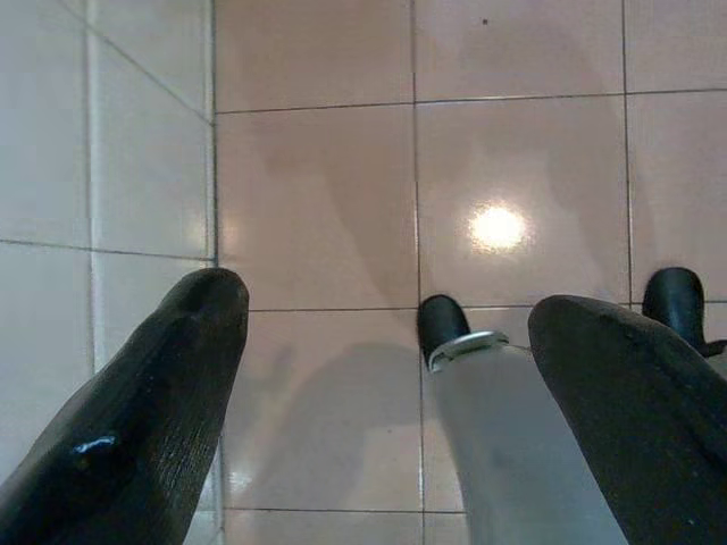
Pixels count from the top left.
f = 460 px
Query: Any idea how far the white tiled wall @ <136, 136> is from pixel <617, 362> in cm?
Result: Around 50.5 cm.
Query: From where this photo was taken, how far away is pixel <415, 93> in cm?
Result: Around 64.0 cm.
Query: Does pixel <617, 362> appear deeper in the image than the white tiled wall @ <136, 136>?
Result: No.
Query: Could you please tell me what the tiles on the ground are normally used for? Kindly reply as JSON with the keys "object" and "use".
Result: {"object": "floor tiles", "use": "covering a floor with a hard, easy-to-clean surface"}
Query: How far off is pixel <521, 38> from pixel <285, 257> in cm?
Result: Around 44.4 cm.
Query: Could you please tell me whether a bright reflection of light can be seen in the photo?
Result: Yes, a bright reflection of light can be seen.
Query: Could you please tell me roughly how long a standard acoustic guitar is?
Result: A standard full-size acoustic guitar is roughly one metre long.
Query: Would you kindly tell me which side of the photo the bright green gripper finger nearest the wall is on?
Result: The left, but it's black, not green.
